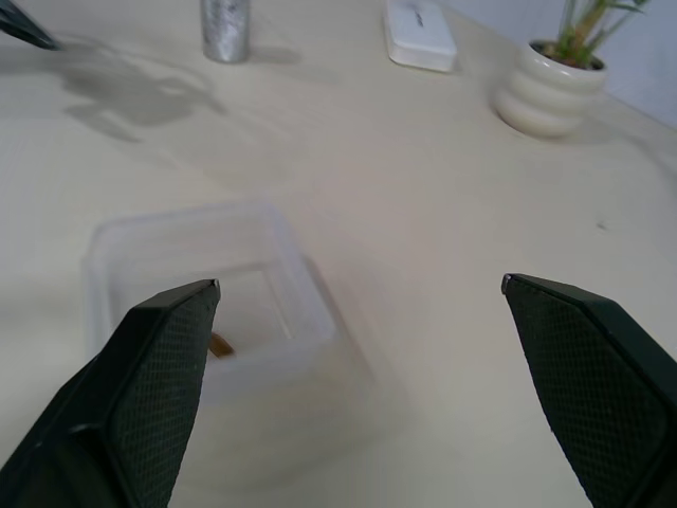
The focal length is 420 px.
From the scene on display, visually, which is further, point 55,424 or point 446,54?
point 446,54

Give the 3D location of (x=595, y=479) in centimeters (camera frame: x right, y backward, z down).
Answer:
(4.4, -6.8, 3.8)

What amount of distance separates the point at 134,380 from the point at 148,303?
2.1 centimetres

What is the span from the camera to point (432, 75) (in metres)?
0.562

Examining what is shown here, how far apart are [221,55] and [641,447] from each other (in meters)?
0.498

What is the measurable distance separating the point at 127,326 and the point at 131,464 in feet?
0.072

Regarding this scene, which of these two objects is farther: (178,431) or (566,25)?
(566,25)

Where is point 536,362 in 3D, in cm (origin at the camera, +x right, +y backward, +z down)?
(4.3, -8.7, 2.3)

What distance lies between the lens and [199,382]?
0.288 feet

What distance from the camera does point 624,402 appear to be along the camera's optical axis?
0.204 feet

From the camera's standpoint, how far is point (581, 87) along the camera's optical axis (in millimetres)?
424

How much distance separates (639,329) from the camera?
68 mm

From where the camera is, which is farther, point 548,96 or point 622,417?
point 548,96

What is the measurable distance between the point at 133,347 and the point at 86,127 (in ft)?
1.164

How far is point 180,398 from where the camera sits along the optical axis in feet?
0.249

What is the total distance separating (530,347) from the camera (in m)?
0.090

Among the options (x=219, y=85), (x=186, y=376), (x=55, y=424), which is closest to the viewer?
(x=55, y=424)

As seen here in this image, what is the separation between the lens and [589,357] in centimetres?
7.0

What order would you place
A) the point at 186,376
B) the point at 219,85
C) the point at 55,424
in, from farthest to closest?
the point at 219,85, the point at 186,376, the point at 55,424

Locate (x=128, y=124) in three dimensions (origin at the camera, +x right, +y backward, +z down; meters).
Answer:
(-0.177, -0.362, -0.112)

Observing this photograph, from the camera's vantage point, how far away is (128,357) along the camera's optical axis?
0.210 feet
